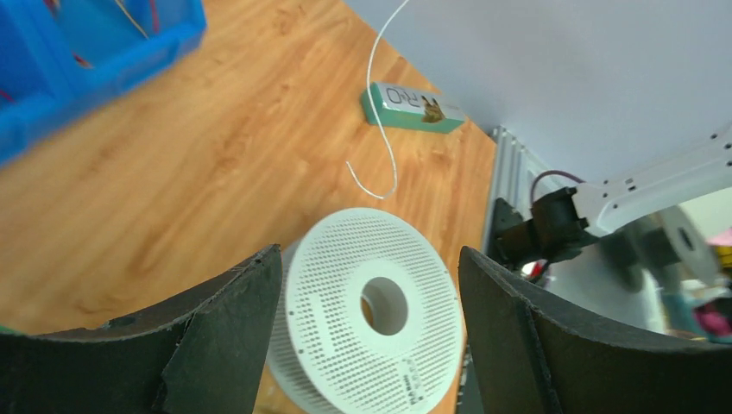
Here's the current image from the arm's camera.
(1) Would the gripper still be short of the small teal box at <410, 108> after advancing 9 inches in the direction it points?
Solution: Yes.
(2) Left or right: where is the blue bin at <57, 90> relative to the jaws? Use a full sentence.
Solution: The blue bin at <57, 90> lies to the gripper's left.
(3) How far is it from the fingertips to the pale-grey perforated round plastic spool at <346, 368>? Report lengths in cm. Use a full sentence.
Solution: The Euclidean distance from the gripper fingertips to the pale-grey perforated round plastic spool at <346, 368> is 18.8 centimetres.
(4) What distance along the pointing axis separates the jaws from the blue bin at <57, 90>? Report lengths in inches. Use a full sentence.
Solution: The forward distance from the fingertips along the tool axis to the blue bin at <57, 90> is 6.0 inches.
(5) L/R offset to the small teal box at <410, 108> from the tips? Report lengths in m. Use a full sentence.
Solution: The off-center distance of the small teal box at <410, 108> from the gripper centerline is 0.056 metres right.
